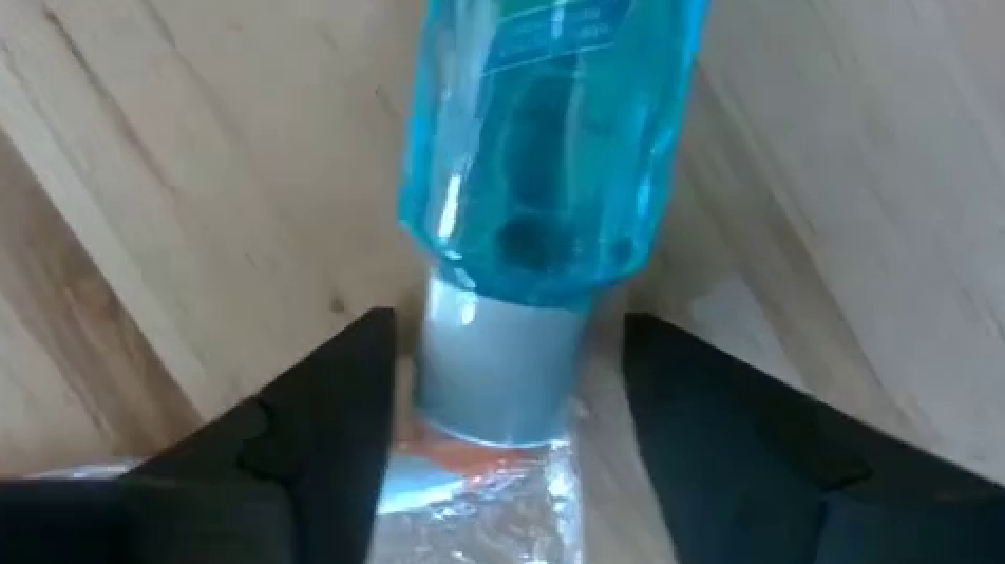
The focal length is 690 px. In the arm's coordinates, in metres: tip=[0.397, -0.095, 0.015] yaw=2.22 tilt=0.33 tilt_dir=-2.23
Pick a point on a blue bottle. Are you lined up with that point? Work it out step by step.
Blue bottle: at (562, 49)
Spot straight below the gripper: (513, 353)
Error right in the image ~ 0.006 m
Error up in the image ~ 0.042 m
Image right, in the arm's axes = (cos(yaw), sin(yaw)) = (cos(2.22), sin(2.22)) = (-0.605, 0.797)
Image up, in the arm's axes = (-sin(yaw), cos(yaw)) = (-0.797, -0.605)
Move = error right * image right + error up * image up = 0.006 * (-0.605, 0.797) + 0.042 * (-0.797, -0.605) = (-0.037, -0.021) m
Target = tip + move = (0.397, -0.095) + (-0.037, -0.021) = (0.360, -0.116) m
Distance to move = sqrt((-0.037)**2 + (-0.021)**2) = 0.043 m
Lined up (within 0.02 m)? 0.043 >= 0.02, so no
